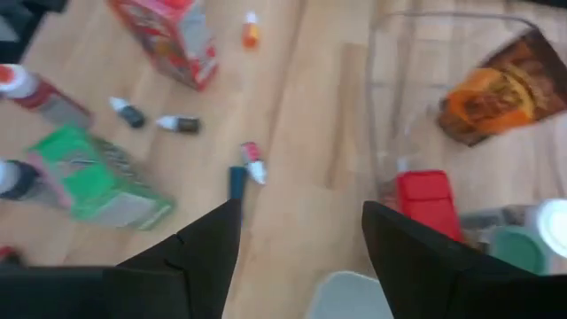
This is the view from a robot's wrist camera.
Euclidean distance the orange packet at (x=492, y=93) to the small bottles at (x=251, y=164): 0.257 m
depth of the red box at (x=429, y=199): 0.244 m
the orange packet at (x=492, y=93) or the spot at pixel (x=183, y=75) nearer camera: the orange packet at (x=492, y=93)
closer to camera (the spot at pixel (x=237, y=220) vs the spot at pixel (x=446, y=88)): the spot at pixel (x=237, y=220)
